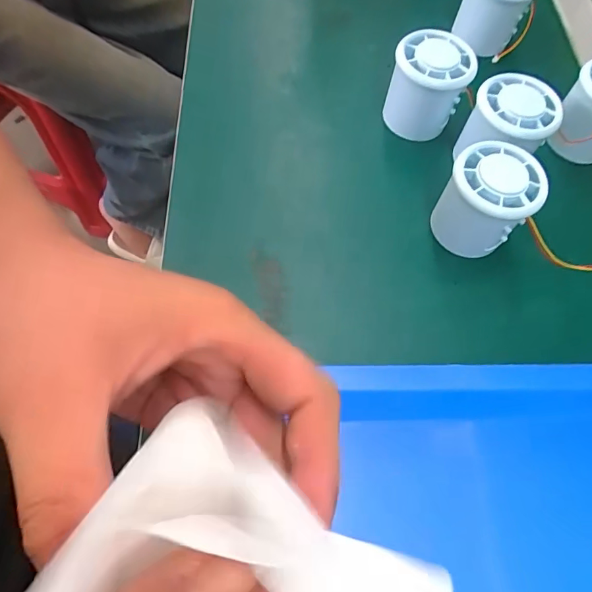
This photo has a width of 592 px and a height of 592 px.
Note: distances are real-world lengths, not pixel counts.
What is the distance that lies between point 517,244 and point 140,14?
74.5cm

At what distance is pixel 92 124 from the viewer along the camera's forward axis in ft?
2.40

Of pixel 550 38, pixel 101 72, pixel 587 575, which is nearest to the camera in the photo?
pixel 587 575

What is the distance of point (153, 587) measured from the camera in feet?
0.31

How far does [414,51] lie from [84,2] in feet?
2.14

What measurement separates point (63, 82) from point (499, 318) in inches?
26.84

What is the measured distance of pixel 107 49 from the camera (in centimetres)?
68.3

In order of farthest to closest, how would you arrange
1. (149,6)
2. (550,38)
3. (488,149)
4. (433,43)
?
(149,6), (550,38), (433,43), (488,149)

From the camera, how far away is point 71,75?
66.5cm

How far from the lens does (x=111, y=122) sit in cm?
70.9

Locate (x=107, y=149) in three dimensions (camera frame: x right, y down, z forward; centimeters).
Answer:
(-32.1, -25.0, 78.6)

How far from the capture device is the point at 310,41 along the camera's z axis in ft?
1.35

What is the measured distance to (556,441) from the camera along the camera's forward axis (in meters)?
0.26

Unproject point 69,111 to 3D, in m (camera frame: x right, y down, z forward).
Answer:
(-0.357, -0.292, 0.728)

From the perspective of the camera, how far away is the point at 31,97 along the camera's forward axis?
71.8cm

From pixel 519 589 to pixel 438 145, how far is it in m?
0.30

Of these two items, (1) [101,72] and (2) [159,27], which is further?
(2) [159,27]

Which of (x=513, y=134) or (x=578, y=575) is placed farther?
(x=513, y=134)

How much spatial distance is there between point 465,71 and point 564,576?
0.32 metres

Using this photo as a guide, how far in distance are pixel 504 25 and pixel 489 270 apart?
236mm

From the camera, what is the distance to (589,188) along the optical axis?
36.6cm

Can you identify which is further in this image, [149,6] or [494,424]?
[149,6]

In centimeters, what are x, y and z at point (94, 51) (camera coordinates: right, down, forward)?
(-29.4, -35.6, 67.3)
